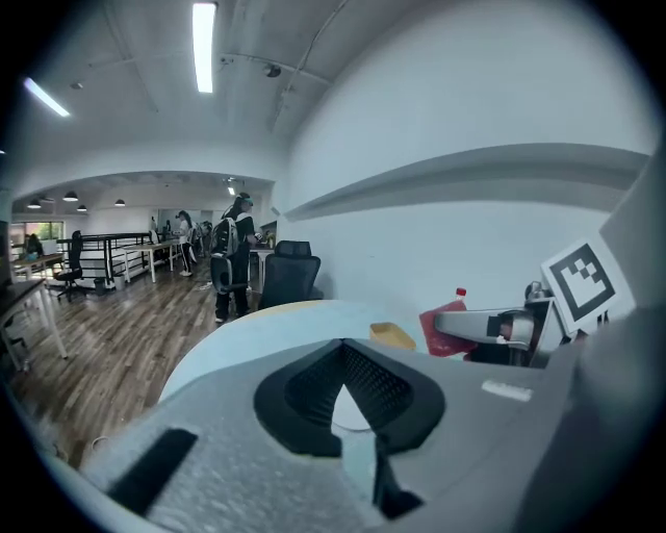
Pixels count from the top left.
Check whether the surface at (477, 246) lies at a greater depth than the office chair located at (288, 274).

Nope

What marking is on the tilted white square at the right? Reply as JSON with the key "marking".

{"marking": "black and white square fiducial pattern"}

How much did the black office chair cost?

The photo can't show what the chair cost, so I can't tell.

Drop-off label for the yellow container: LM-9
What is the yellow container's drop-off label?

It's LM-9.

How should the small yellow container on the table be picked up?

Grip it gently by its rim or sides and keep it level in case there is something inside.

